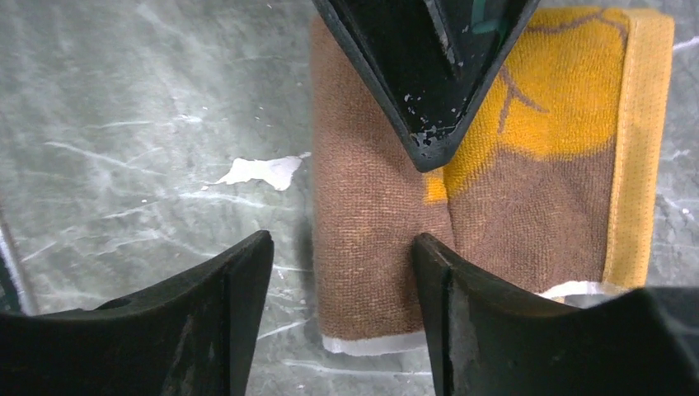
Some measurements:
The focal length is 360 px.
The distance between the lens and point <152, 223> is 17.2 cm.
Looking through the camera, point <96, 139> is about 16.7 cm away.
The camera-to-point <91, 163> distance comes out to 16.8 cm.
